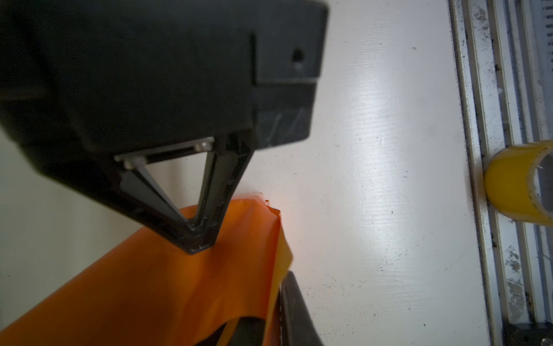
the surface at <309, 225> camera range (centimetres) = 25.9
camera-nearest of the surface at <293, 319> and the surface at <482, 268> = surface at <293, 319>
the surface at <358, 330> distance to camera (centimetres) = 25.0
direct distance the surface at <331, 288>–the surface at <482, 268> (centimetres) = 19.1
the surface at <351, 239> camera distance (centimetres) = 25.4
